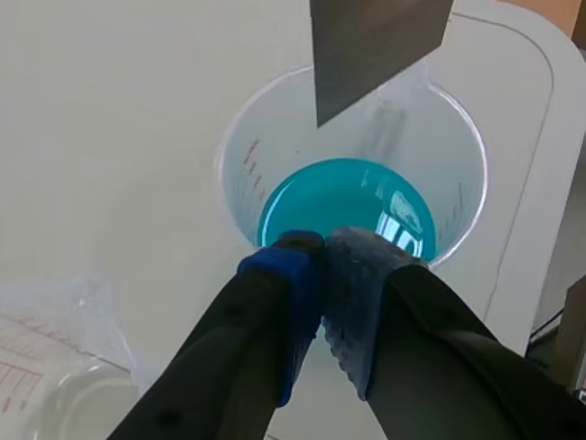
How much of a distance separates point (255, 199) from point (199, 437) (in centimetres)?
18.4

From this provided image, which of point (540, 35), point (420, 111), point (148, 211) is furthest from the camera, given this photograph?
point (540, 35)

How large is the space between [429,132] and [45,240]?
202mm

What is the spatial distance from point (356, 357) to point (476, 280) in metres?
0.165

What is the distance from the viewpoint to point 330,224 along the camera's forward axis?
10.34 inches

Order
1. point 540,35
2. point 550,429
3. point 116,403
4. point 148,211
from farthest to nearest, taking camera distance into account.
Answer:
point 540,35
point 148,211
point 116,403
point 550,429

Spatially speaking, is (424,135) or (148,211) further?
(148,211)

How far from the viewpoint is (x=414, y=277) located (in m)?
0.105

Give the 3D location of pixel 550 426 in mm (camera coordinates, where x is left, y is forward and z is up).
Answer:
(-31, 67, -25)

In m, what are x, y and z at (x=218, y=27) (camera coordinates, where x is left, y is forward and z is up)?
(0.046, 0.346, 0.117)

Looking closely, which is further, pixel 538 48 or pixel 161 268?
pixel 538 48

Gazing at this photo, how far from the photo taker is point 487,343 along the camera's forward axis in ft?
0.276

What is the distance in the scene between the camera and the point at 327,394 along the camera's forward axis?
249mm

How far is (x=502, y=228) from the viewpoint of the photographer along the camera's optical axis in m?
0.277

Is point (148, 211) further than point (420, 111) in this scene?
Yes

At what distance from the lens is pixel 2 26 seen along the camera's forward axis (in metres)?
0.359

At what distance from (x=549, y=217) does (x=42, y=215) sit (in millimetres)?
261

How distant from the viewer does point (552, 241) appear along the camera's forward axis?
10.72 inches

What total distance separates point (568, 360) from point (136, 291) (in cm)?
40.7

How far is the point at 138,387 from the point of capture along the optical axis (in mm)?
246

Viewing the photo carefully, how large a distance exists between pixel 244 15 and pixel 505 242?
0.204m

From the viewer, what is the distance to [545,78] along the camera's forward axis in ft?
1.021

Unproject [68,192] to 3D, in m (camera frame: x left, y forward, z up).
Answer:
(0.123, 0.304, 0.015)
